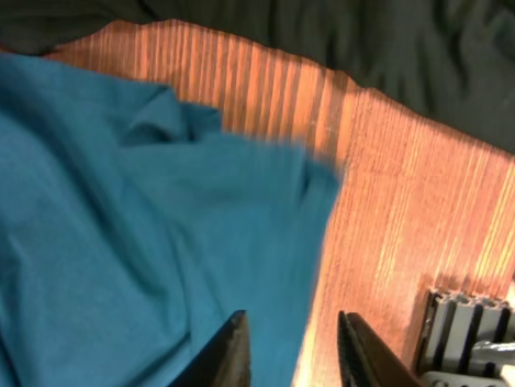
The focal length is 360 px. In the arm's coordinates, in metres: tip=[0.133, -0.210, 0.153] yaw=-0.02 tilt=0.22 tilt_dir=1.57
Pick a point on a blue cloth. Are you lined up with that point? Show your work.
Blue cloth: pixel (141, 220)
Where the gripper would land: (304, 198)
Error right in the image ≈ -0.120 m
Error up in the image ≈ -0.018 m
Image right, in the arm's axes = (cos(yaw), sin(yaw)) = (cos(-0.02), sin(-0.02)) = (1.000, -0.020)
Image up, in the arm's axes = (-sin(yaw), cos(yaw)) = (0.020, 1.000)
Move = error right × image right + error up × image up = -0.120 × (1.000, -0.020) + (-0.018) × (0.020, 1.000) = (-0.120, -0.016) m
Target = tip + move = (0.133, -0.210) + (-0.120, -0.016) = (0.013, -0.226) m
Length of the move = √((-0.120)² + (-0.016)²) = 0.121 m
Lined up (within 0.02 m)? 0.121 ≥ 0.02, so no
